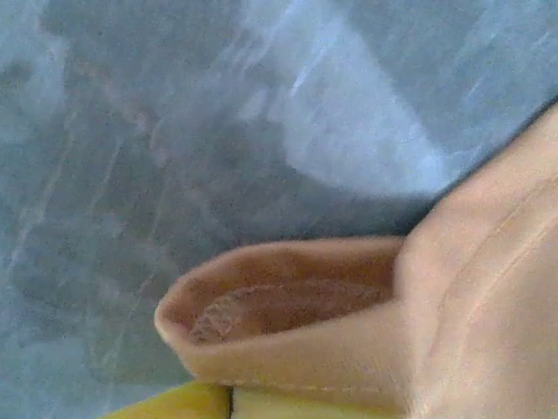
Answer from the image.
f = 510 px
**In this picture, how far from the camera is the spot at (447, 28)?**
3.4 inches

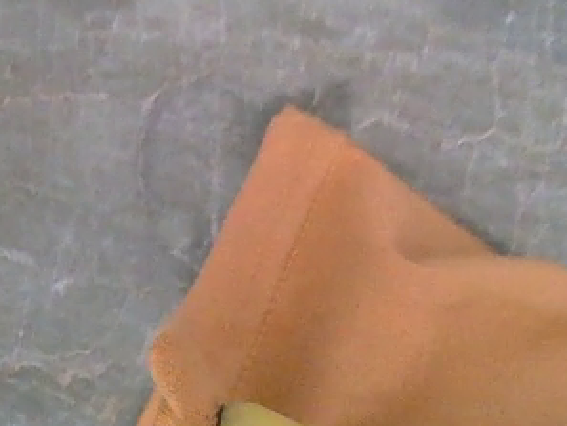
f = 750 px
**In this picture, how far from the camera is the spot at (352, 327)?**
7.4 inches

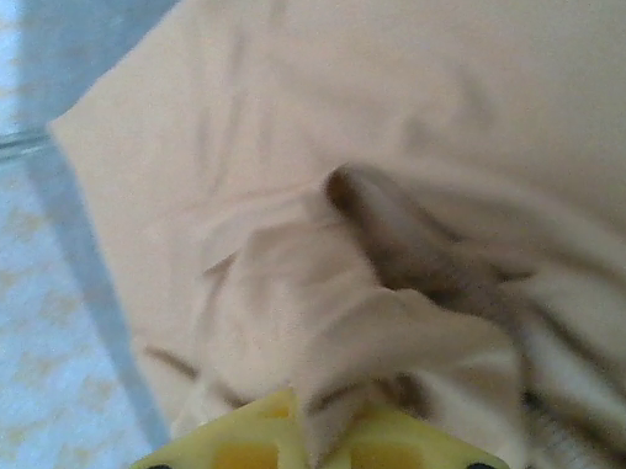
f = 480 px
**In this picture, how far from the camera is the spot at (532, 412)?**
5.8 inches

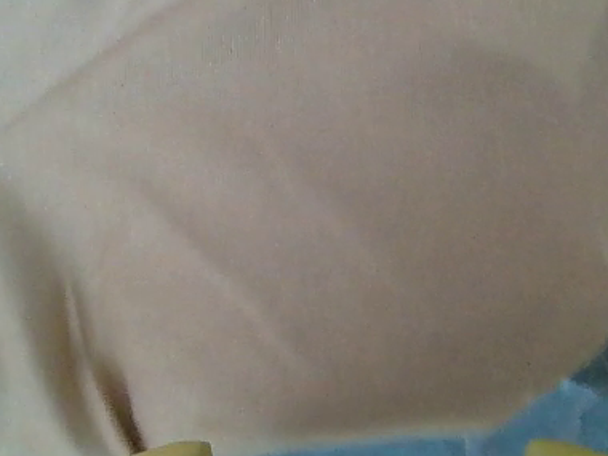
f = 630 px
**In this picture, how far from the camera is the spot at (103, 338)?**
5.7 inches

